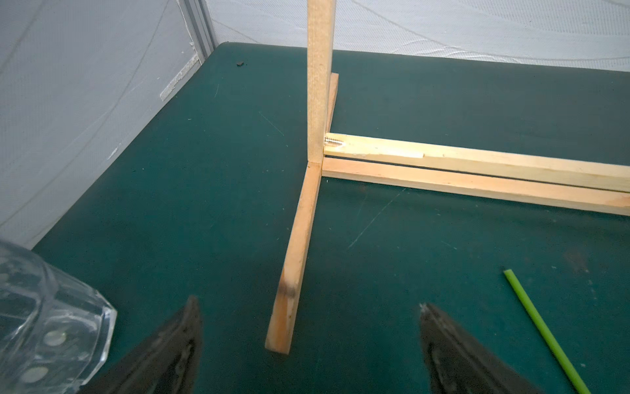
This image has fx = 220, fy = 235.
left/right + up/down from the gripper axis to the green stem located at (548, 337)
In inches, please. right by 5.5in / down by 1.7in
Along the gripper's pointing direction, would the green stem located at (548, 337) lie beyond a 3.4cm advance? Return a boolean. false
